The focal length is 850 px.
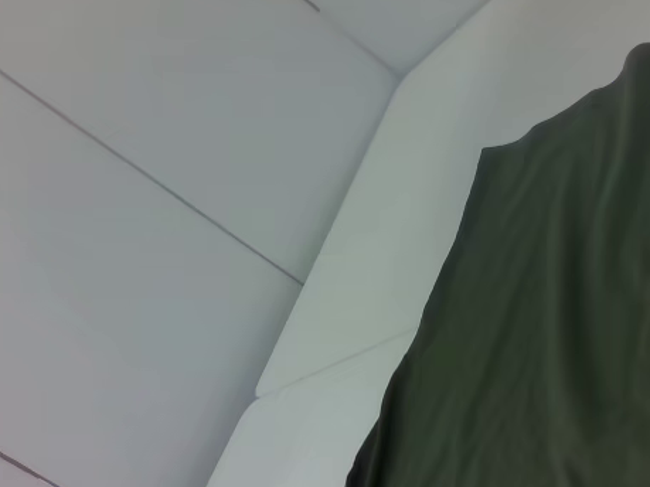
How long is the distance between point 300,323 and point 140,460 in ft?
0.845

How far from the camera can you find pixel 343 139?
1.289m

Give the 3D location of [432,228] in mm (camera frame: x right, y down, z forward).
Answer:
(109, -15, 880)

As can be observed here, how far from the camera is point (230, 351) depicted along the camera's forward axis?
1.116 m

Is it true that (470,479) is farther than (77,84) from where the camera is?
No

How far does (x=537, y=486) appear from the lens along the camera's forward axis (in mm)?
492

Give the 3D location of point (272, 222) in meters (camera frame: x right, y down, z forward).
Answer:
(-0.073, -0.029, 1.197)

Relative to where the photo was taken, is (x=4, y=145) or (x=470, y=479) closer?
(x=470, y=479)

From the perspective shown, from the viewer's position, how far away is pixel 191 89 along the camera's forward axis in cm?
119.1

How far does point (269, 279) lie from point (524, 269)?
561 millimetres

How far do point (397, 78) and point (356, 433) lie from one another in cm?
75.4

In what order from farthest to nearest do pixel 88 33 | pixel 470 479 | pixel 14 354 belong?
1. pixel 88 33
2. pixel 14 354
3. pixel 470 479

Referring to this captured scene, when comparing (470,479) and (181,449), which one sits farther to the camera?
(181,449)

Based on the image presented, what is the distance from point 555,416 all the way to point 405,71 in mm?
915

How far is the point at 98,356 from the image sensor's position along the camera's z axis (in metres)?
1.035

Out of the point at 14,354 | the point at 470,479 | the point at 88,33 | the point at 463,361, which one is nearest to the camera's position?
the point at 470,479

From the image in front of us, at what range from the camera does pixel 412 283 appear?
2.747 ft

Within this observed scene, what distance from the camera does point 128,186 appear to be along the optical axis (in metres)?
1.112

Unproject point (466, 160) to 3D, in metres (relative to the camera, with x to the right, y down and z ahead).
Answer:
(0.148, -0.087, 0.914)

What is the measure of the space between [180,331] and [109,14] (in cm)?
43.8

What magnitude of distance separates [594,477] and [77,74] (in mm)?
876

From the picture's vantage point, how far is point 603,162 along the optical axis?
659 millimetres

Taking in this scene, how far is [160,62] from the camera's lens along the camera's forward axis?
46.41 inches
